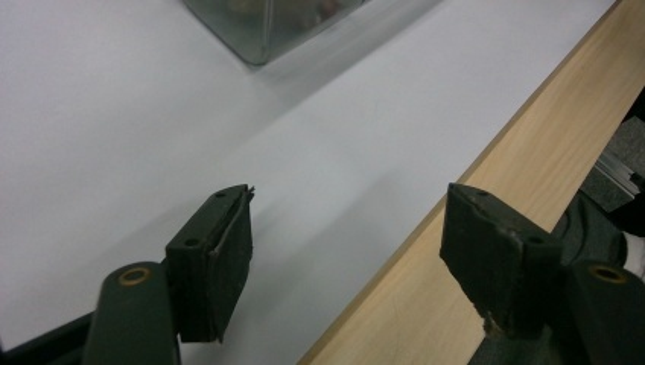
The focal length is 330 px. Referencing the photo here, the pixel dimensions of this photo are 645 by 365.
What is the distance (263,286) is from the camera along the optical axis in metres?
0.108

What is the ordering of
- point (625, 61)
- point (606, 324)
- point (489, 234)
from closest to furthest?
point (606, 324), point (489, 234), point (625, 61)

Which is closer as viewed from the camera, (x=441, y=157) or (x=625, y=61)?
(x=441, y=157)

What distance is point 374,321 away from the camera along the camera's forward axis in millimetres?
128

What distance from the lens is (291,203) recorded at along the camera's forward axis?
0.397 ft

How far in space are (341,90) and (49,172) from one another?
112mm

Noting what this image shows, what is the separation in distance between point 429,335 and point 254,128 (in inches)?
4.23

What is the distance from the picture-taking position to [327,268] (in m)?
0.115

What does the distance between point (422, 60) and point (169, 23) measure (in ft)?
0.389

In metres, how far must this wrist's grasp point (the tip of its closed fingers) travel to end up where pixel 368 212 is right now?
0.016

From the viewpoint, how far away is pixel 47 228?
0.101 metres

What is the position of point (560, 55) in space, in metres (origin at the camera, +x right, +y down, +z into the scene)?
(0.139, -0.075, 0.192)

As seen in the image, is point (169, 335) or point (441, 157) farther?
point (441, 157)

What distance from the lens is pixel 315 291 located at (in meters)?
0.111

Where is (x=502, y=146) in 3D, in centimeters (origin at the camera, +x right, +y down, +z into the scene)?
(9.9, -2.0, 18.1)

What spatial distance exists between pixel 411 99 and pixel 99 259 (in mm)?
137

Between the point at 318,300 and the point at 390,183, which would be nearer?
the point at 318,300

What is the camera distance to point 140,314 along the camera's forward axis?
5.4 centimetres

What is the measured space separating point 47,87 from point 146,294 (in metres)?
0.106

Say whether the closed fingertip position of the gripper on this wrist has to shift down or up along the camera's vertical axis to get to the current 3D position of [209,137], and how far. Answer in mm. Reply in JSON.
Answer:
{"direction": "up", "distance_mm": 24}

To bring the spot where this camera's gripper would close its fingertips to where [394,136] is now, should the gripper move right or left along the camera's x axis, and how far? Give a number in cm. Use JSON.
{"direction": "right", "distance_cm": 2.2}

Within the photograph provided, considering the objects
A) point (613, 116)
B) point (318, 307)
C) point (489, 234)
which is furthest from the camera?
point (613, 116)

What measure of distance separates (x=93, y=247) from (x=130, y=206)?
16 millimetres

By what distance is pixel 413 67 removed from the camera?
0.162 metres

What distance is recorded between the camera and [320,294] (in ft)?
0.363

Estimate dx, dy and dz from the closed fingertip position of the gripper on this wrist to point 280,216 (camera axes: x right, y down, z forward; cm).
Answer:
(-2.5, 0.5, 0.5)

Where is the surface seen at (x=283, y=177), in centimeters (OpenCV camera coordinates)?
(-1.5, -0.2, 12.4)
